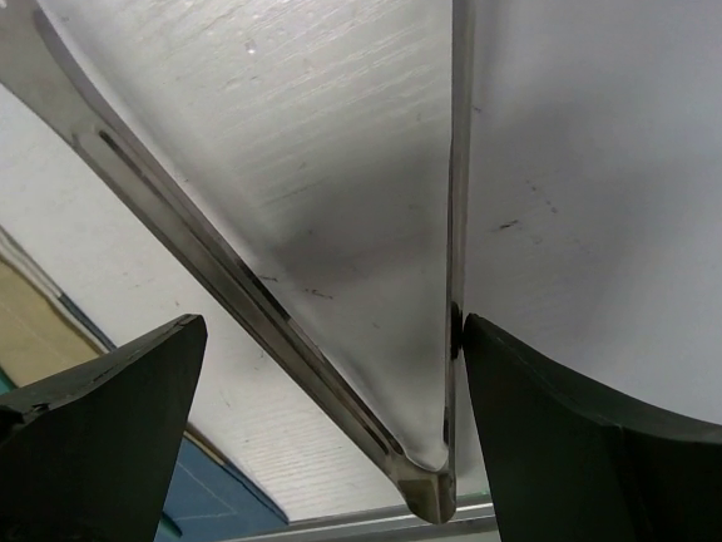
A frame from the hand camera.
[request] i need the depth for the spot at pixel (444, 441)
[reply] 20.8cm or so.
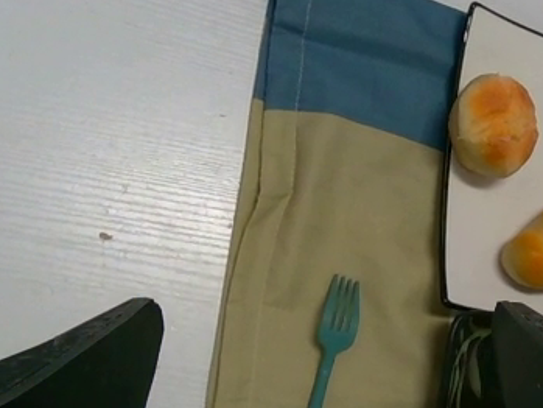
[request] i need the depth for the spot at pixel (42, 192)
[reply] 35.7cm or so.
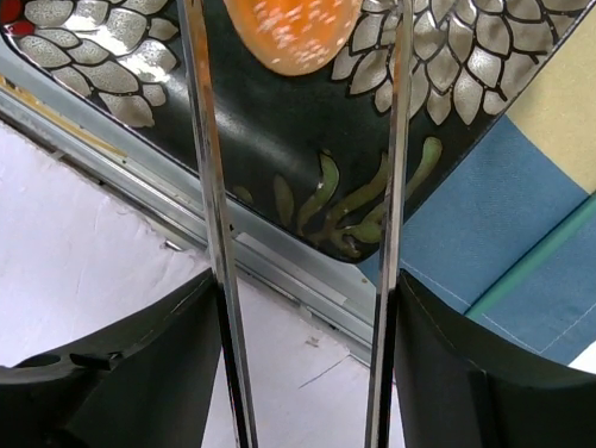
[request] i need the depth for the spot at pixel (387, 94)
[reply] 20.8cm or so.
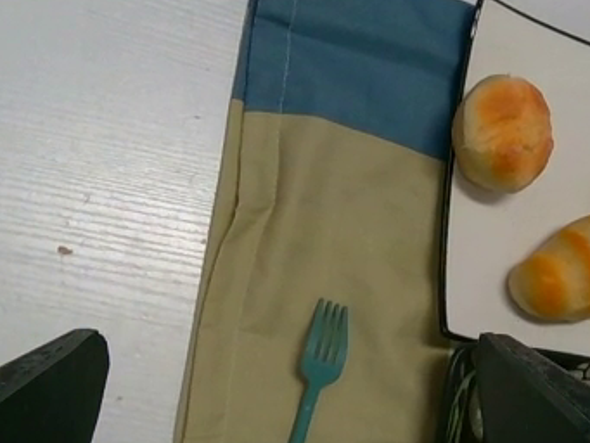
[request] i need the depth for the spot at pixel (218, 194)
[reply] 37.6cm or so.
